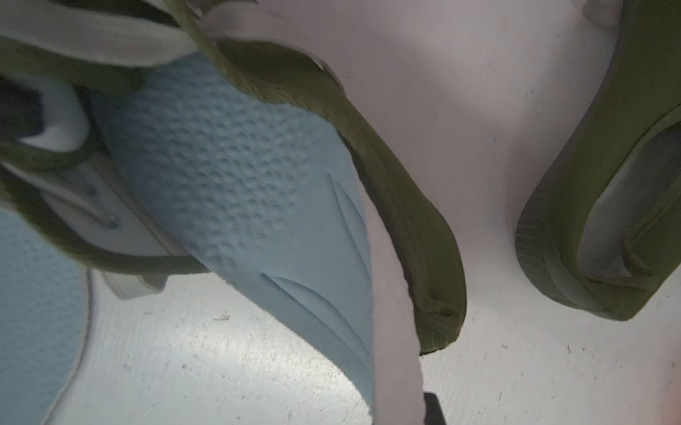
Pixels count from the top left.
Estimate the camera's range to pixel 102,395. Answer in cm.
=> Roughly 18.7 cm from the viewpoint.
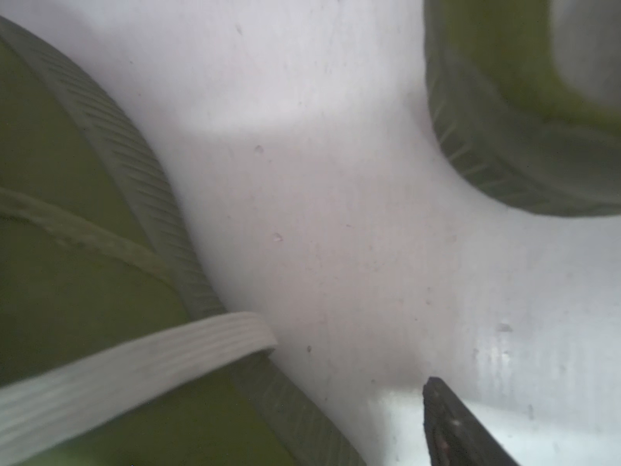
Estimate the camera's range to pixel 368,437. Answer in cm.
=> Roughly 10.9 cm from the viewpoint.
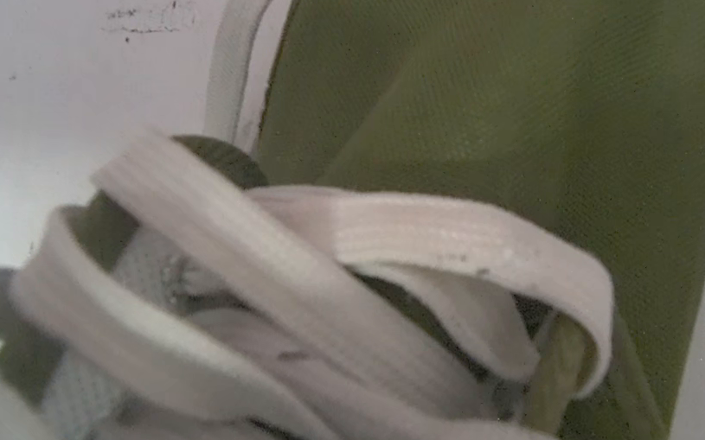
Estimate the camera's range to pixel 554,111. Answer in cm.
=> Roughly 9.4 cm from the viewpoint.
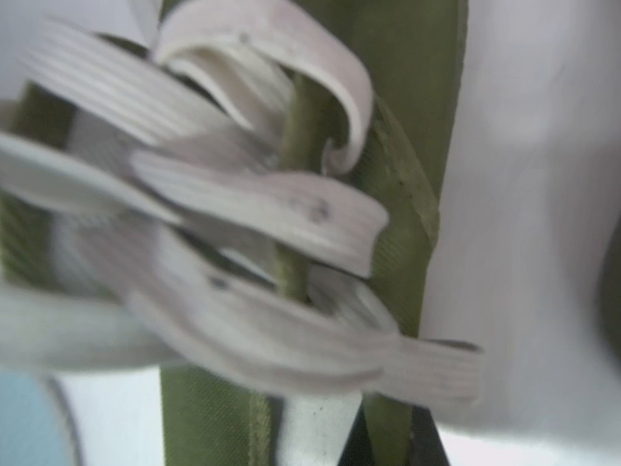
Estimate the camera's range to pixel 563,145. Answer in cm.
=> Roughly 8.3 cm from the viewpoint.
